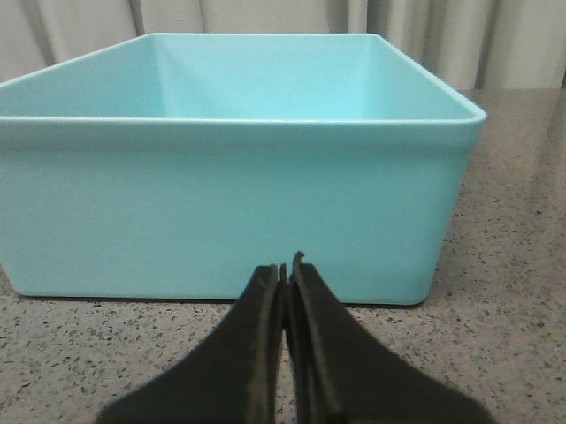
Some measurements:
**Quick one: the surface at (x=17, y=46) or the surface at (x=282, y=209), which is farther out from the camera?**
the surface at (x=17, y=46)

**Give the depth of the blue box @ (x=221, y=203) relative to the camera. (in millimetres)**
approx. 192 millimetres

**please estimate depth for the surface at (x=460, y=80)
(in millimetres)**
approx. 668 millimetres

